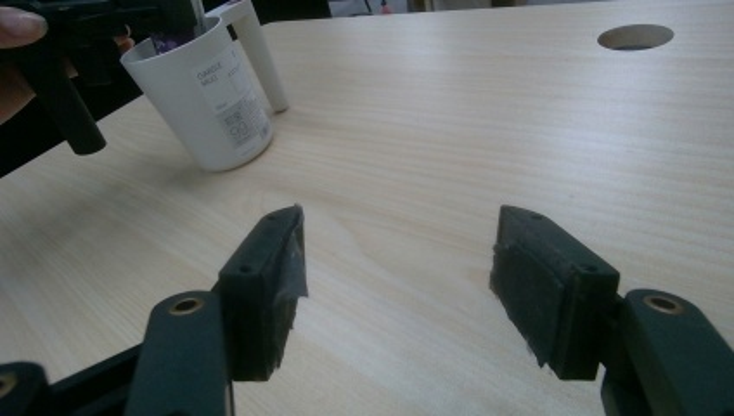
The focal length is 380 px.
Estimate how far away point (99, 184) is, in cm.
35.0
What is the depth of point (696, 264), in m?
0.154
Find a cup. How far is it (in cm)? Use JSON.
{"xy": [193, 80], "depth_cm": 24.8}
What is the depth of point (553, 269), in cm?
7.5
